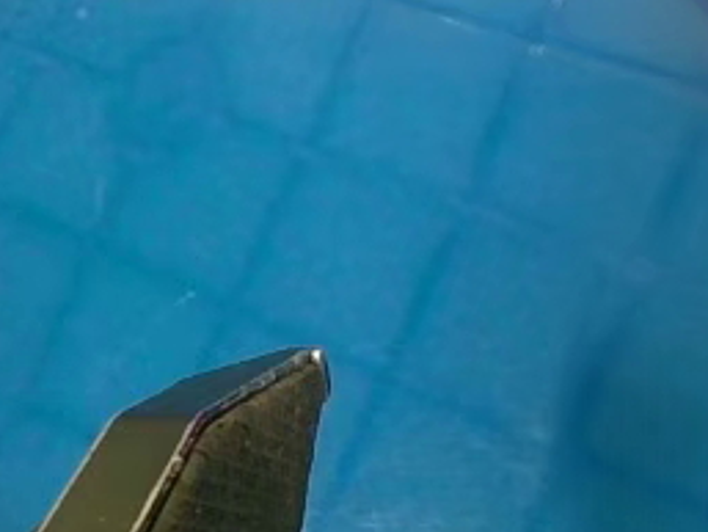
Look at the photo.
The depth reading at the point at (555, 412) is 13 centimeters.
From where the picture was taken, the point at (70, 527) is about 7 centimeters away.
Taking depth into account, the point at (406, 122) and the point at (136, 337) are 5 centimeters apart.
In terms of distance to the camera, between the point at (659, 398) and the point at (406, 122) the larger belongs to the point at (406, 122).
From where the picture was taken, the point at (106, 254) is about 17 centimeters away.
